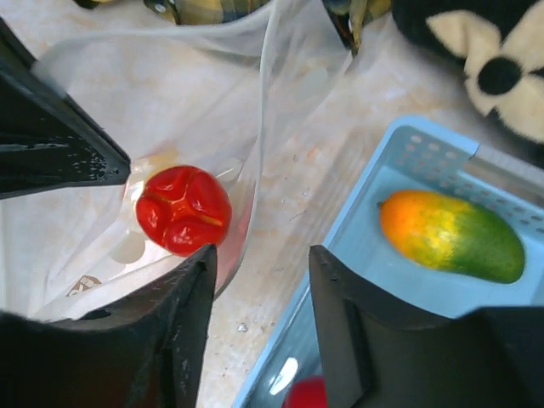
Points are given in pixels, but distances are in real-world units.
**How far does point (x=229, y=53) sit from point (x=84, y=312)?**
Around 321 mm

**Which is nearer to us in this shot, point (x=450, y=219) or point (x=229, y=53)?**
Point (x=450, y=219)

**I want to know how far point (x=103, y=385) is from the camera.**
Around 53 mm

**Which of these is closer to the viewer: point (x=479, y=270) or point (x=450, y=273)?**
Point (x=479, y=270)

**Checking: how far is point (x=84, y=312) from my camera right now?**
Around 336 mm

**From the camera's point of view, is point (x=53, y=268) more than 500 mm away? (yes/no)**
No

